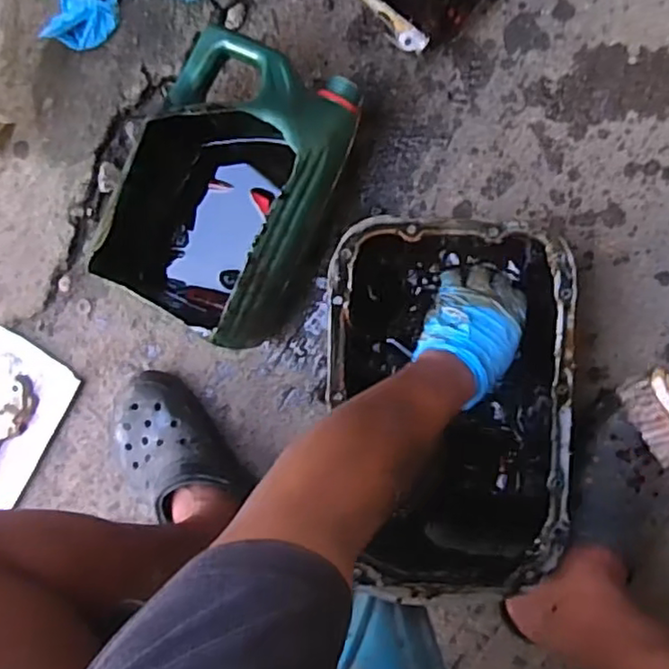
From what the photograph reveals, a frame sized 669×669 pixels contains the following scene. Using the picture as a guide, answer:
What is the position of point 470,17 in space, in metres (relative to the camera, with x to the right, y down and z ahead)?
(0.139, -0.324, 0.657)

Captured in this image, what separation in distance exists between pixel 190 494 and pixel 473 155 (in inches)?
17.74

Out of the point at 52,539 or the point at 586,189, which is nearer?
the point at 52,539

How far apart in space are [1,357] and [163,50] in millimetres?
397

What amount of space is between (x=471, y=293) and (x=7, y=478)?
0.586 metres

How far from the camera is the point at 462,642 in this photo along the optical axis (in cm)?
67.9

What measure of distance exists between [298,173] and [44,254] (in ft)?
1.133

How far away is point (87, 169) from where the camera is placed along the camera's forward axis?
72.0cm

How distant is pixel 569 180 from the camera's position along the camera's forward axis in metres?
0.648

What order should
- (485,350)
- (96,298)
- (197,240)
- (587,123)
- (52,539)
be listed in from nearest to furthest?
1. (52,539)
2. (485,350)
3. (587,123)
4. (96,298)
5. (197,240)

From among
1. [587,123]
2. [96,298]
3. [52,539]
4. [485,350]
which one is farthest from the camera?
[96,298]

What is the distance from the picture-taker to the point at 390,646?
0.557 meters

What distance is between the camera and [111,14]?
692 mm

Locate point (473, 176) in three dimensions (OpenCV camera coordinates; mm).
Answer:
(144, -163, 665)

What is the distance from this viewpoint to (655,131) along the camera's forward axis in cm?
63.3

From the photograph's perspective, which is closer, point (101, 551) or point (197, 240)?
point (101, 551)

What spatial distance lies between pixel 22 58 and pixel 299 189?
1.284 ft

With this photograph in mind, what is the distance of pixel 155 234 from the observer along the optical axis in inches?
27.11

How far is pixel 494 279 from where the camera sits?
0.607 metres

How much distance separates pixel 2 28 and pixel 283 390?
0.512 metres

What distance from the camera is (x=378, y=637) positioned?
1.857 feet

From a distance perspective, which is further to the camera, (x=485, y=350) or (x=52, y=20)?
(x=52, y=20)

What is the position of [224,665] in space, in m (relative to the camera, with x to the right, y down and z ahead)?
(-0.042, 0.126, 0.245)
